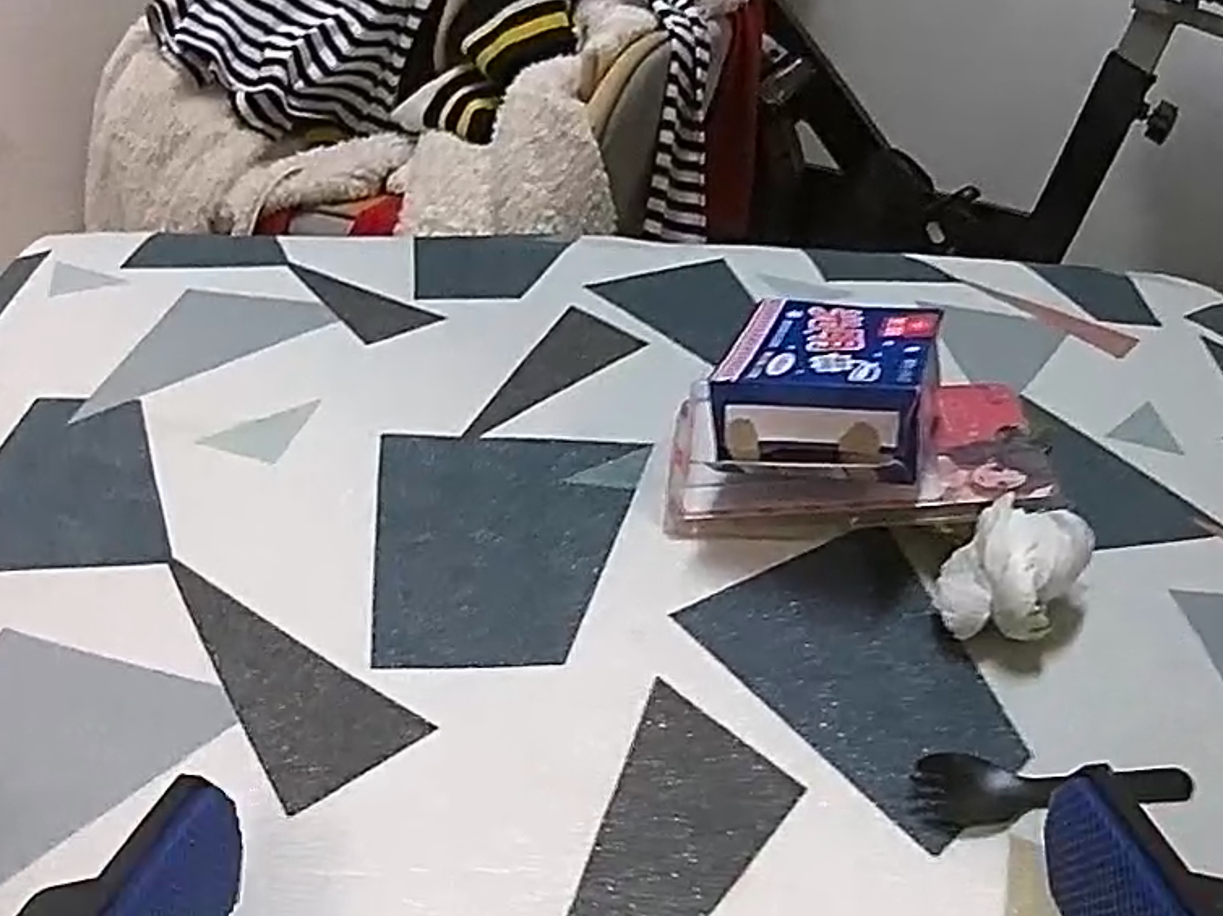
Q: How far back from the lens is the blue carton located at (818, 389)?
A: 350 mm
Q: What width must the gripper clear to close on the blue carton located at (818, 389)?
A: 80 mm
Q: What's the length of the vector from the blue carton located at (818, 389) to the white tissue located at (1025, 558)?
A: 94 mm
